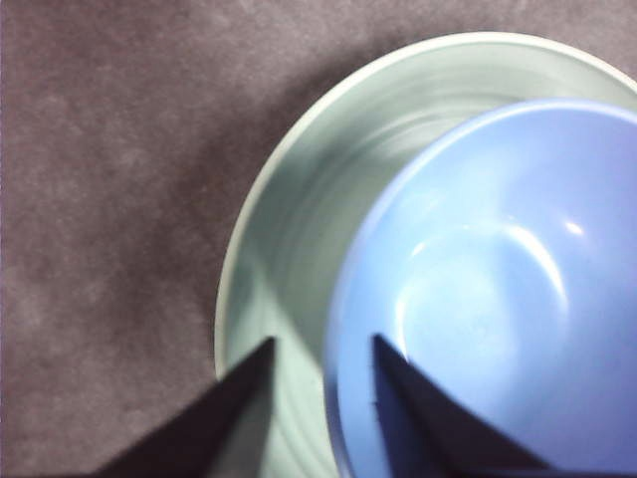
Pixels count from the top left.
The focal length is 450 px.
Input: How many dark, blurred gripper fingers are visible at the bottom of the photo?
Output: Two dark gripper fingers are visible.
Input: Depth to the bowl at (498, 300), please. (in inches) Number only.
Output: 6.3
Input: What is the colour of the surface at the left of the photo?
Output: The surface is a mottled greyish brown.
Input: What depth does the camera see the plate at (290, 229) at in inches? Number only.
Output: 6.0
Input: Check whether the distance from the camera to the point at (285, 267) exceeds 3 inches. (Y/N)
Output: Y
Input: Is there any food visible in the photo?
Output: No, there is none.
